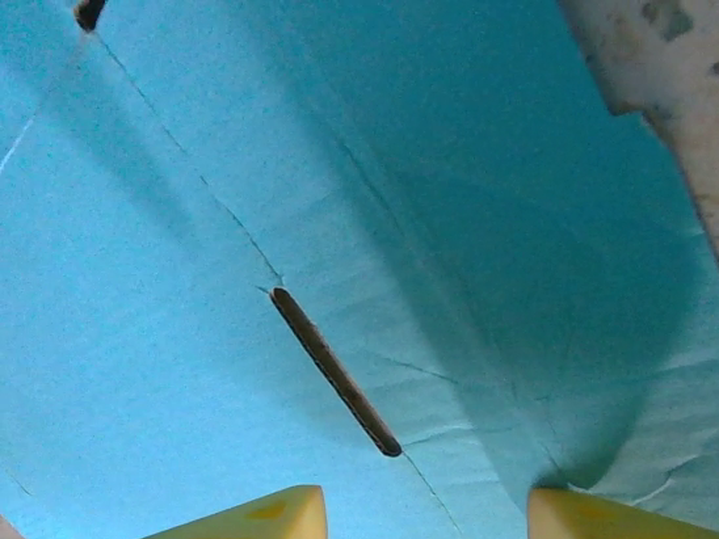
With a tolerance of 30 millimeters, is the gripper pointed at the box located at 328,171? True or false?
false
